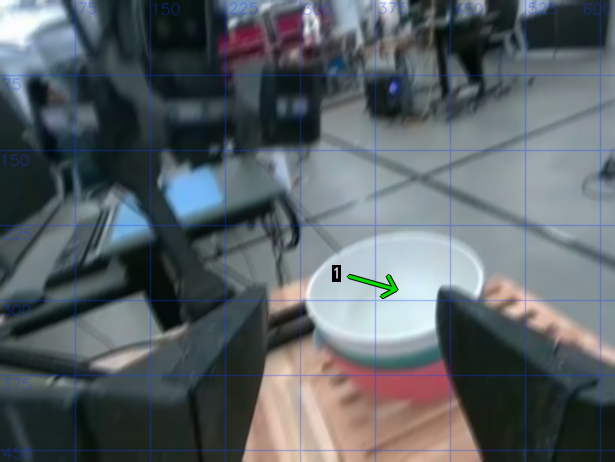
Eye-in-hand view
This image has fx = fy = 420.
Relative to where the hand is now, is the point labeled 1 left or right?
Right

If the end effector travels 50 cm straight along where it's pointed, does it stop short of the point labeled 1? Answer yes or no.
No

